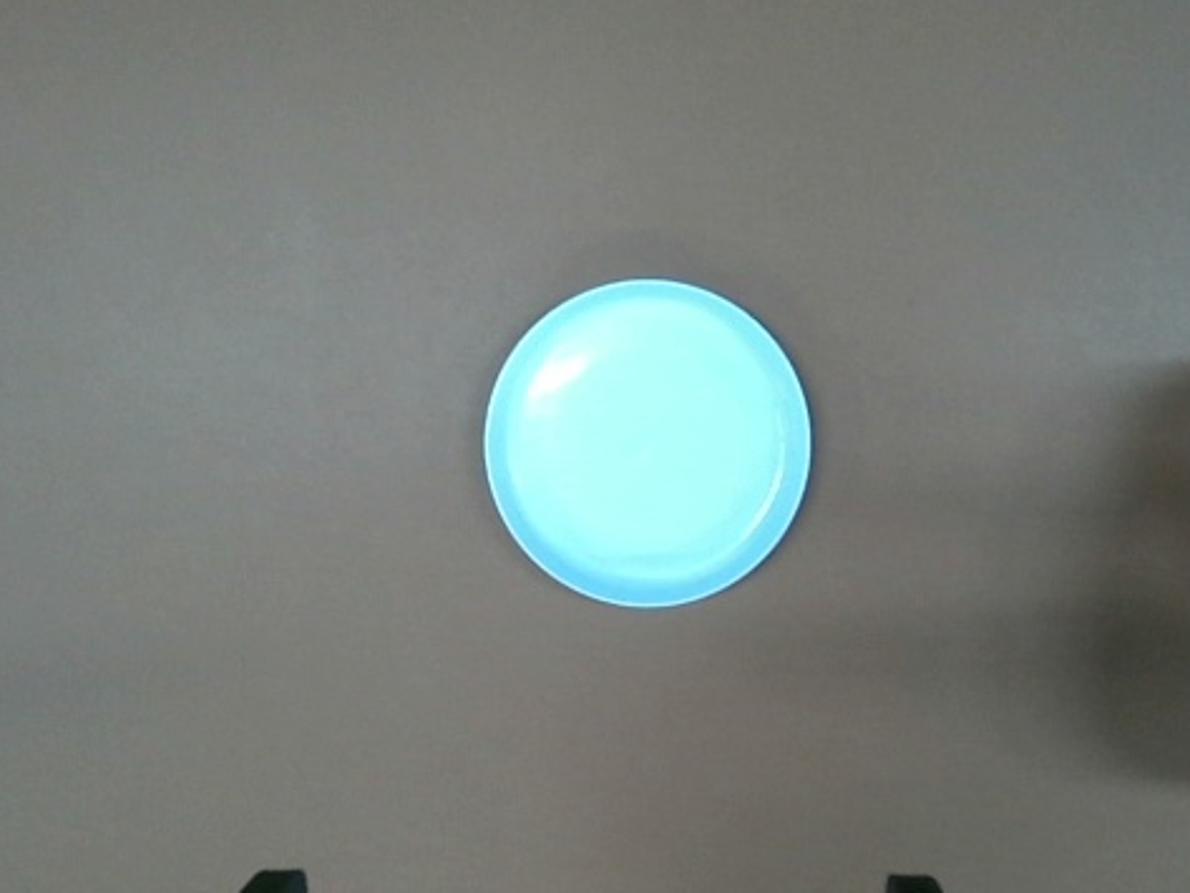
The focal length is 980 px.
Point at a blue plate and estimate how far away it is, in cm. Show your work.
Position in the image: (645, 413)
Edges: (647, 280), (647, 604)
Apparent size = 604 - 280 = 324 px
Actual size ~ 18.6 cm
Depth = focal length * actual size / apparent size = 980 * 18.6 / 324 = 56.3 cm
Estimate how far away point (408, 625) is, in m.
0.59
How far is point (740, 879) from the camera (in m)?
0.62
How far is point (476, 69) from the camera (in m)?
0.55
